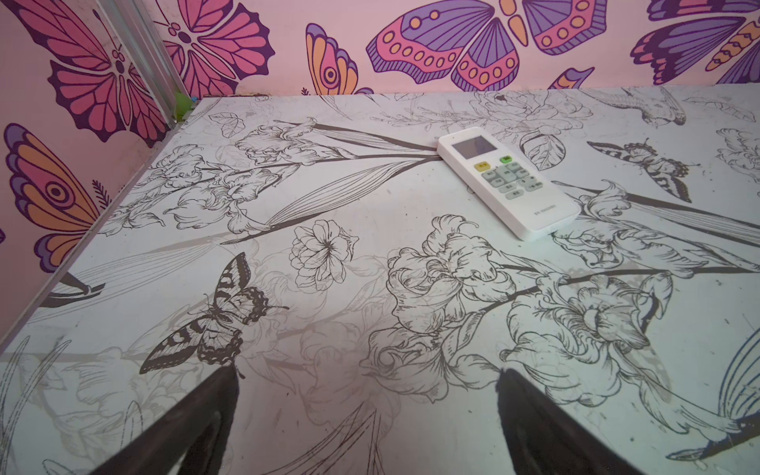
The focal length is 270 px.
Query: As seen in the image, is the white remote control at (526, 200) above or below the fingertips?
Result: In the image, the white remote control at (526, 200) is above the fingertips.
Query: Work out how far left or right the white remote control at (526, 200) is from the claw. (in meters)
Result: My estimate is 0.136 meters to the right.
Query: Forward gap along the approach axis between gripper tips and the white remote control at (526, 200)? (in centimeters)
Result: 14.4 centimeters ahead.
